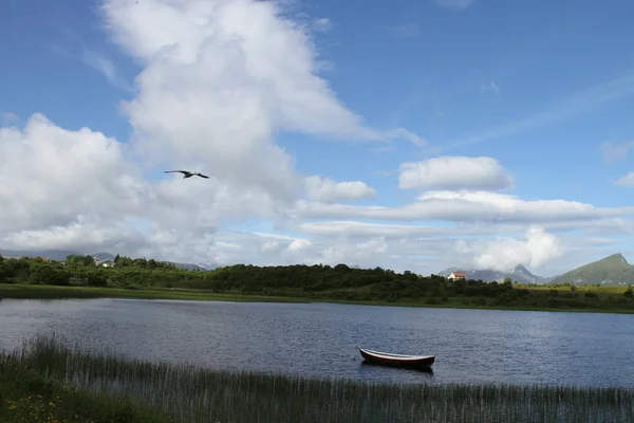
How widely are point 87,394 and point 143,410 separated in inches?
123

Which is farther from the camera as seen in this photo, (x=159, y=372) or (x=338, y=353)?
(x=338, y=353)

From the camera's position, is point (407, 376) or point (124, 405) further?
point (407, 376)

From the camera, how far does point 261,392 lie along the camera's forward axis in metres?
29.8

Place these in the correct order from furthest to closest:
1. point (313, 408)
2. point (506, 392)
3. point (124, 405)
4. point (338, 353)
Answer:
point (338, 353) > point (506, 392) > point (313, 408) > point (124, 405)

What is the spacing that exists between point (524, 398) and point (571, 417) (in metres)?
3.31

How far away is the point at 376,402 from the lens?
94.1 ft

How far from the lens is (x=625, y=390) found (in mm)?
34250

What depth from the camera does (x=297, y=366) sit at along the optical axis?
47.4 m

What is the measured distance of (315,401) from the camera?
2819 centimetres

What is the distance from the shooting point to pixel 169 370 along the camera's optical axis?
31.5 m

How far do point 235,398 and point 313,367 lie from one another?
2069 centimetres

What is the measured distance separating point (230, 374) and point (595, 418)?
20.4 metres

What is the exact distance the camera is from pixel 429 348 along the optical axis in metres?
69.7

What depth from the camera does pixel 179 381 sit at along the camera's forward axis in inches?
1188

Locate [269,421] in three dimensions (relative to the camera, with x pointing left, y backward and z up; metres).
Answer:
(2.10, -23.97, -9.35)

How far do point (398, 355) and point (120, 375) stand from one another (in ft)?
93.5

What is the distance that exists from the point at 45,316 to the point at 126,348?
94.9 feet

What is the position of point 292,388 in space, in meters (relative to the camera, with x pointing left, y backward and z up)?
(1.39, -30.03, -9.88)

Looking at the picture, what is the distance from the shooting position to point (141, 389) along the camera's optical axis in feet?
93.7

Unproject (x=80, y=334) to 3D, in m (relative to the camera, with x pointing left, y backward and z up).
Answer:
(24.10, -54.88, -12.56)

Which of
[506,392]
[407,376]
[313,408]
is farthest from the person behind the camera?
[407,376]

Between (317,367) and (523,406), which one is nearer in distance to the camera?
(523,406)
